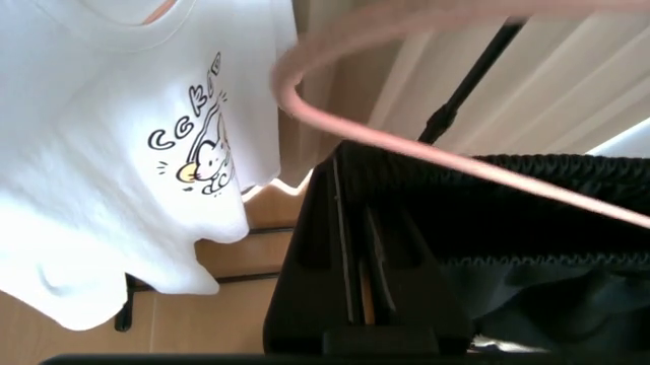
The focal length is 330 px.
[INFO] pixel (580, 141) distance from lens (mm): 1309
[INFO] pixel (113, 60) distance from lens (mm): 281
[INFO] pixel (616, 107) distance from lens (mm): 1082
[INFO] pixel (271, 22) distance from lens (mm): 500
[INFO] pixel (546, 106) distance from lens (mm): 1024
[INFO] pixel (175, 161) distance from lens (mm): 453
